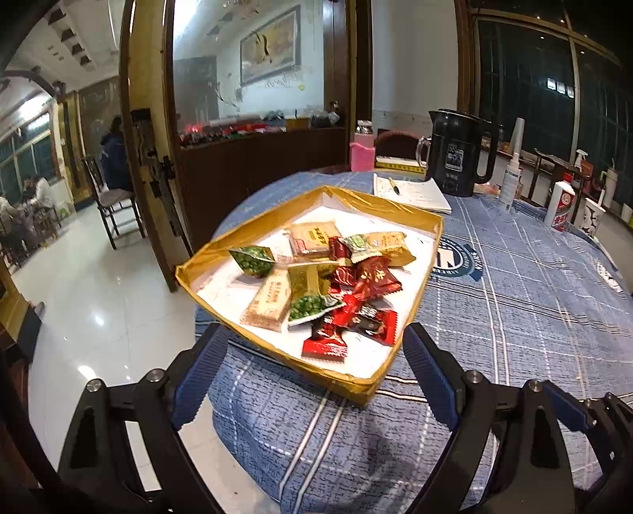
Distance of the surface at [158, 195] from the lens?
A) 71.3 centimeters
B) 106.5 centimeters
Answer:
B
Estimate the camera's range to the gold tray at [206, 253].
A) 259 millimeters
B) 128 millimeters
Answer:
A
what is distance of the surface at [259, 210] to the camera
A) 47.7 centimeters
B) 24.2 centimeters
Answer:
A
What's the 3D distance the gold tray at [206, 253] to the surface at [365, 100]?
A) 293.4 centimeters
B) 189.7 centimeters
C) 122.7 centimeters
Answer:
B
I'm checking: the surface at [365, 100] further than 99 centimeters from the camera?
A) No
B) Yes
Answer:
B
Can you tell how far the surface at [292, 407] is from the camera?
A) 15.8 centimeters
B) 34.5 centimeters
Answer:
A
